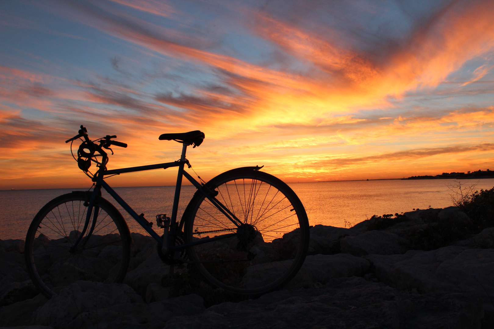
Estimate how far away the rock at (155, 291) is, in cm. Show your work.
Opposite edges: (145, 293), (169, 293)
True span ≈ 29.1 cm
Apparent span = 169 - 145 = 24 px
Focal length ≈ 270 px
Depth = focal length × true span / apparent span = 270 × 29.1 / 24 = 327.4 cm
